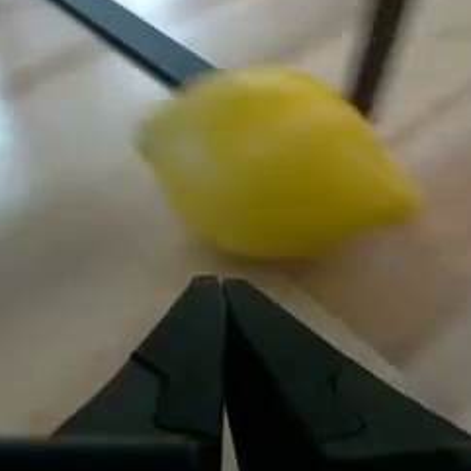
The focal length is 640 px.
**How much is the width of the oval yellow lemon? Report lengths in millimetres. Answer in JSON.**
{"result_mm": 45}

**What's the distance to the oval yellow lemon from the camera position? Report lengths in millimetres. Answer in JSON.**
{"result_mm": 129}

